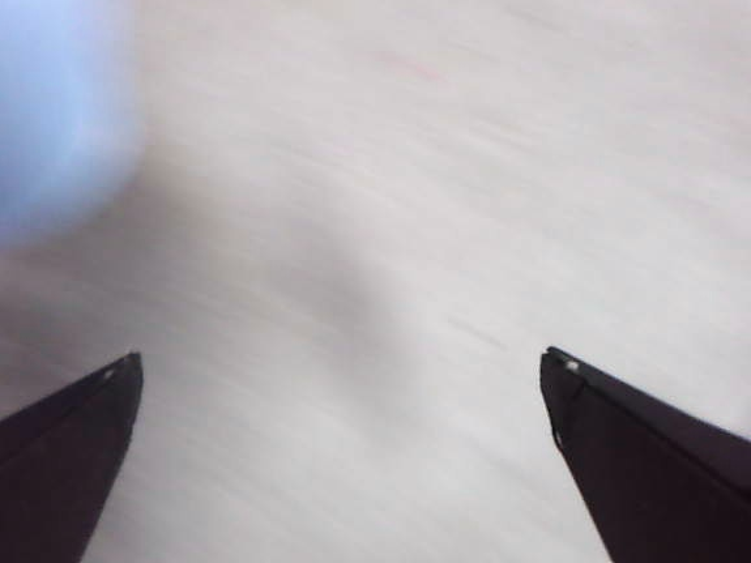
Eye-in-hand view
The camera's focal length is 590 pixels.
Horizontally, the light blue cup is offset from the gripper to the left.
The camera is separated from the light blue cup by 6.3 inches.
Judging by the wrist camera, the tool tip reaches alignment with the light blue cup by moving up.
